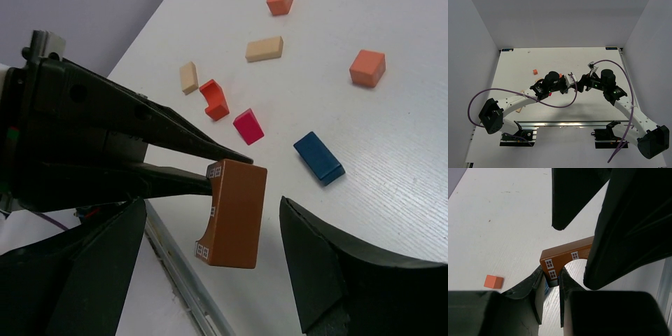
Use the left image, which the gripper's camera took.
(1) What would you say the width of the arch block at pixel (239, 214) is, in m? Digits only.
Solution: 0.030
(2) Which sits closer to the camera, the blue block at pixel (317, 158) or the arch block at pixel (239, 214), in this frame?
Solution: arch block
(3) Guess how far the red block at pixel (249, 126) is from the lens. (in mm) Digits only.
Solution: 405
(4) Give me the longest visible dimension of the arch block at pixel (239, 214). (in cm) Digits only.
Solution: 5.9
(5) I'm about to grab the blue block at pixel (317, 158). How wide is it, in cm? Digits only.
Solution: 3.0
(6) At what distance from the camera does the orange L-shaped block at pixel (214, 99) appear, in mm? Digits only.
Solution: 462
